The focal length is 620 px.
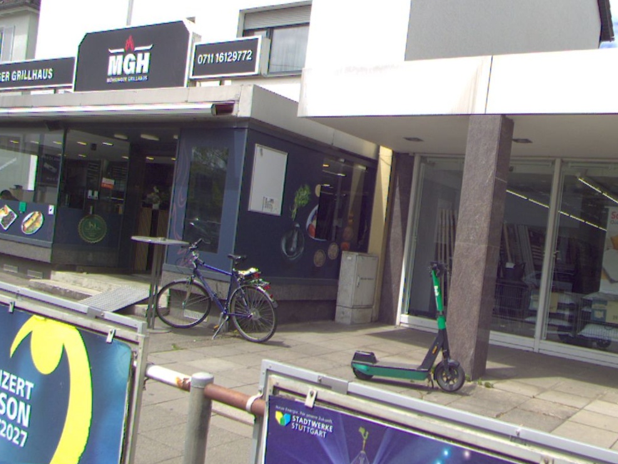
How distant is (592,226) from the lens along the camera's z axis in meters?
18.3

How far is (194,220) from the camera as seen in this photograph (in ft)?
29.4

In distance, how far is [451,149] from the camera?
364 inches

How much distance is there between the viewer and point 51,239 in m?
11.2

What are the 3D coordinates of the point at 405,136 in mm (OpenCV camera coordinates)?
(1380, -1302, 8711)

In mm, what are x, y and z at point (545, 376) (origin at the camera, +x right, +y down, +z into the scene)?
(2846, 1678, 7076)

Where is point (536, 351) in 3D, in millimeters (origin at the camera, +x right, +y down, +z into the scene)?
(3335, 1692, 8642)

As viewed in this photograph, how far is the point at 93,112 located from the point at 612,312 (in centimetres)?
815

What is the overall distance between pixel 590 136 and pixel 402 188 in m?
3.76

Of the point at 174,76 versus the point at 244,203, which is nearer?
the point at 244,203

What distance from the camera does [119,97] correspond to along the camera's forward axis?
10145 millimetres

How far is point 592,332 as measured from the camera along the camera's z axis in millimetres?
8430

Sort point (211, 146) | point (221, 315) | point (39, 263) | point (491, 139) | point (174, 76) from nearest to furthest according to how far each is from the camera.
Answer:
point (491, 139) → point (221, 315) → point (211, 146) → point (174, 76) → point (39, 263)

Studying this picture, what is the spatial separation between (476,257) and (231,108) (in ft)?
12.7

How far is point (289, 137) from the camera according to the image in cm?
899

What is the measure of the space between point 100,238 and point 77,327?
390 centimetres

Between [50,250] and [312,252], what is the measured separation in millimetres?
4623

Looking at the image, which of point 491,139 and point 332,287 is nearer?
point 491,139

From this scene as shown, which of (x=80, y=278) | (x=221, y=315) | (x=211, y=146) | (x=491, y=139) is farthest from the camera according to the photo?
(x=80, y=278)

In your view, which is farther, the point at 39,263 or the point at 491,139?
the point at 39,263

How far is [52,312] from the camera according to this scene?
879 centimetres

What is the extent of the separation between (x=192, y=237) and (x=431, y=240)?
410 cm

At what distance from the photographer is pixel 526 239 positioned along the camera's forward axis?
10.9m
